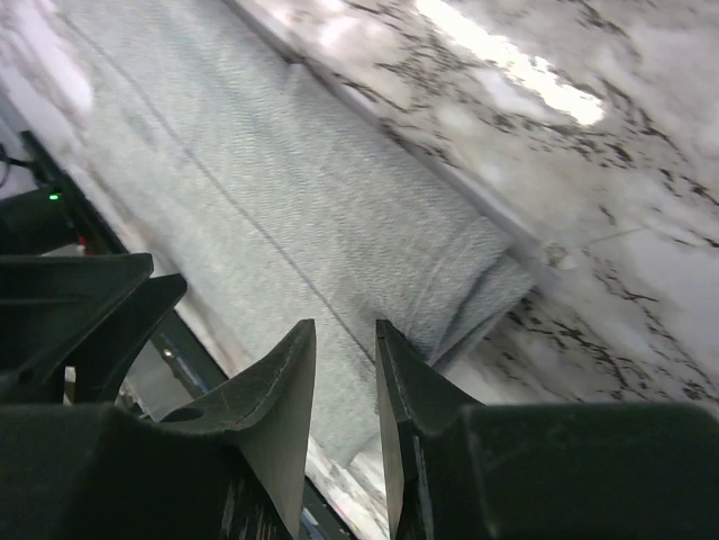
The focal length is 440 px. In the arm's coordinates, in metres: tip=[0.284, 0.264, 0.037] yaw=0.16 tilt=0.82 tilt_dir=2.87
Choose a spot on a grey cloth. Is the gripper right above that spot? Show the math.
Grey cloth: pixel (293, 214)
Going straight down, the gripper lands at: (370, 313)
Error right in the picture ≈ -0.039 m
Error up in the picture ≈ 0.026 m
Picture right, in the arm's axes = (cos(yaw), sin(yaw)) = (cos(0.16), sin(0.16)) = (0.987, 0.159)
Picture up, in the arm's axes = (-sin(yaw), cos(yaw)) = (-0.159, 0.987)
Move = error right × picture right + error up × picture up = -0.039 × (0.987, 0.159) + 0.026 × (-0.159, 0.987) = (-0.043, 0.019) m
New position = tip + move = (0.284, 0.264) + (-0.043, 0.019) = (0.241, 0.283) m
Distance to move = √((-0.043)² + 0.019²) = 0.047 m
Lined up (within 0.02 m)? 0.047 ≥ 0.02, so no
